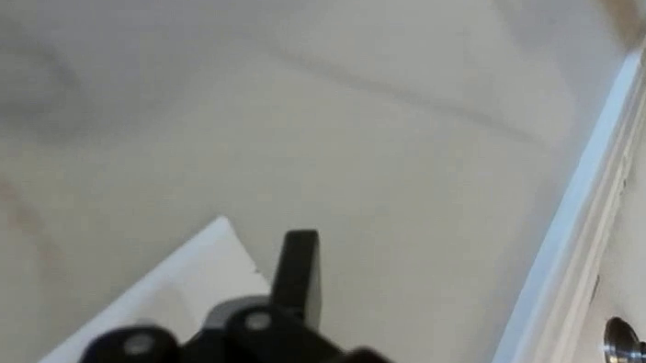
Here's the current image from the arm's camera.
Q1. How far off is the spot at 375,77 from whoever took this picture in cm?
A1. 33.6

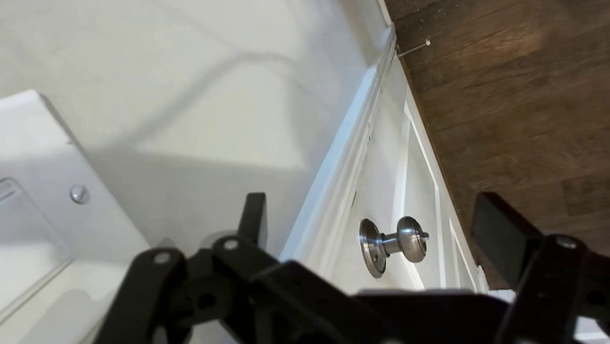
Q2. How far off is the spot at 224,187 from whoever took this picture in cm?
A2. 22.7

